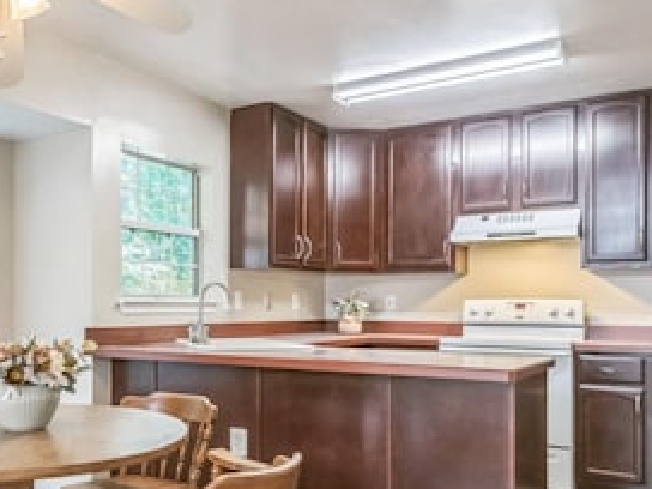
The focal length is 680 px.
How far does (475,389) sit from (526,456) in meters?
0.37

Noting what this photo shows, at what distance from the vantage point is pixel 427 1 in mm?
3285

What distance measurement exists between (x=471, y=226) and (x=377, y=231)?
2.24ft

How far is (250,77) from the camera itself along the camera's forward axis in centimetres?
416

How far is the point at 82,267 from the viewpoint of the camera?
11.6 ft

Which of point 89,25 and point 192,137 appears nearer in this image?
point 89,25

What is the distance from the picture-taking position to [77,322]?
3.51 m

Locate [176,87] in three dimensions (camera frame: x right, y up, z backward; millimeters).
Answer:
(-948, 966, -4230)

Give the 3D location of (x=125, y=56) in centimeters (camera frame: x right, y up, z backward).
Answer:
(-111, 103, -371)

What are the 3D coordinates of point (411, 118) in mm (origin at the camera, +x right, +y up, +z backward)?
(566, 899, -5300)

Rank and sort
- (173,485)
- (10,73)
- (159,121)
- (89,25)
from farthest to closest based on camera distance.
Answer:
(159,121), (89,25), (173,485), (10,73)

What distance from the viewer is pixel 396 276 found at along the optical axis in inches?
225

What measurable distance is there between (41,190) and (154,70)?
3.14 ft

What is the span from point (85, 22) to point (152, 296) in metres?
1.62

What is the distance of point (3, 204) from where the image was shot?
3.75 metres

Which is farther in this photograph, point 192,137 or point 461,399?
point 192,137

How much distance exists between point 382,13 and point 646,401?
8.90ft

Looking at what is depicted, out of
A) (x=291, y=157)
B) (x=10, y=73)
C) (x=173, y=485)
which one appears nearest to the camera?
(x=10, y=73)

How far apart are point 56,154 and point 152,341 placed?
3.95 ft

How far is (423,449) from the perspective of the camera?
9.20ft

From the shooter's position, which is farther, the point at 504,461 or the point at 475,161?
the point at 475,161

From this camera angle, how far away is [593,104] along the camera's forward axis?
4860mm

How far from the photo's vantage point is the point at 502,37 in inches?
149
